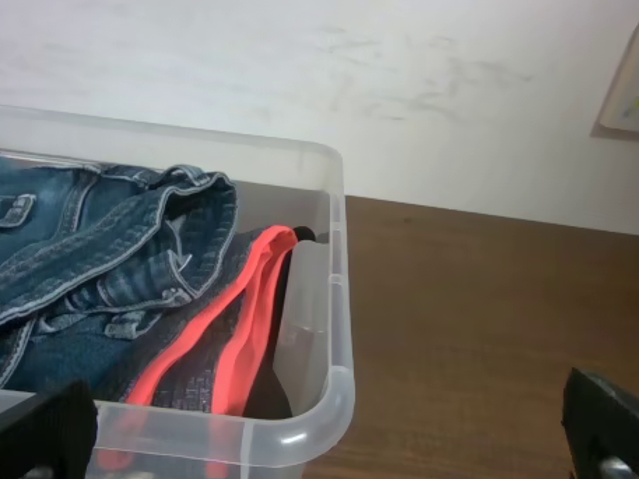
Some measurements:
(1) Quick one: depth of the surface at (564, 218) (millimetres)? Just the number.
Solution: 641
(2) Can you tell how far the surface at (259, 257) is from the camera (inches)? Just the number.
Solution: 11.4
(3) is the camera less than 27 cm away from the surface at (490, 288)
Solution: No.
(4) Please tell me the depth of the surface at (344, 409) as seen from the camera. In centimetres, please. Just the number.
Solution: 15.3
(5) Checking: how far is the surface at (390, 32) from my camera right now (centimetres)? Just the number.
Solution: 53.5
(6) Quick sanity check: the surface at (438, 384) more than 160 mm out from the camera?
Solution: Yes.
